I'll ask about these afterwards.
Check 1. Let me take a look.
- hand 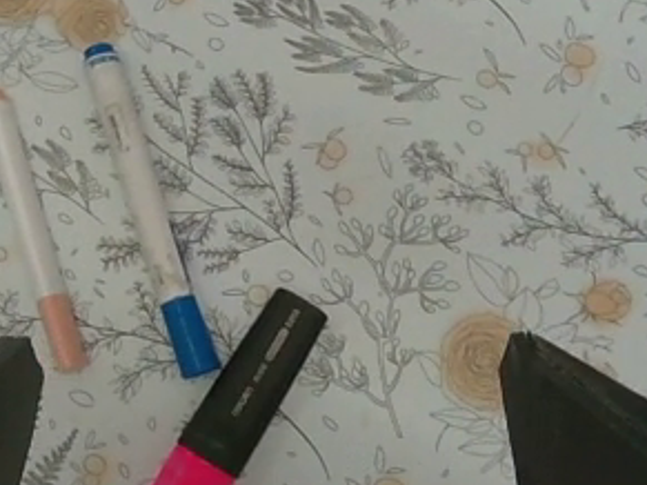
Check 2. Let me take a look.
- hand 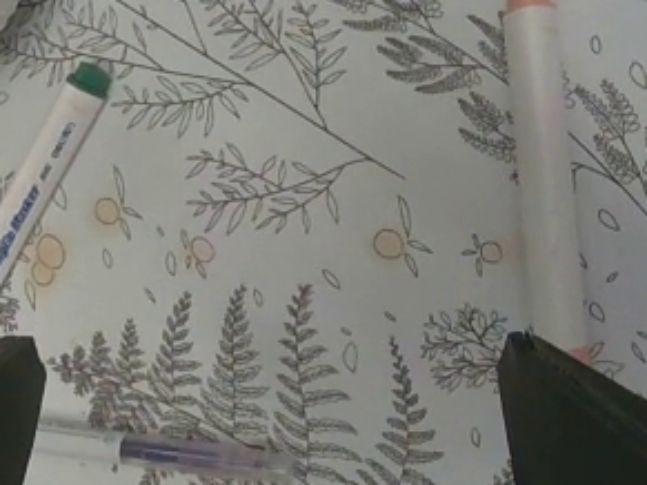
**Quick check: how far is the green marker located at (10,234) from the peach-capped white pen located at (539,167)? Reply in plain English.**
The distance is about 158 mm.

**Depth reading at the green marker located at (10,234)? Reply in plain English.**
Its depth is about 266 mm.

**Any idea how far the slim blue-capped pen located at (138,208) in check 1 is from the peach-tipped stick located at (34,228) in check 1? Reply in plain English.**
I get 43 mm.

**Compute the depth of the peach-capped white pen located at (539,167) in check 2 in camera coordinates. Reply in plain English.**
Depth: 223 mm.

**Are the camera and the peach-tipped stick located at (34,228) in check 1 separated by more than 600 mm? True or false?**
false

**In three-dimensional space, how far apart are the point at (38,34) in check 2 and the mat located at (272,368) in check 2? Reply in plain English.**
Around 127 mm, point to point.

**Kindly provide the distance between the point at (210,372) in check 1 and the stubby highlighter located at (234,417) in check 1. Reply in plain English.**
It comes to 25 mm.

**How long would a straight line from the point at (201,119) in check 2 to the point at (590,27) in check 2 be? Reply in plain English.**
I'd say 110 mm.

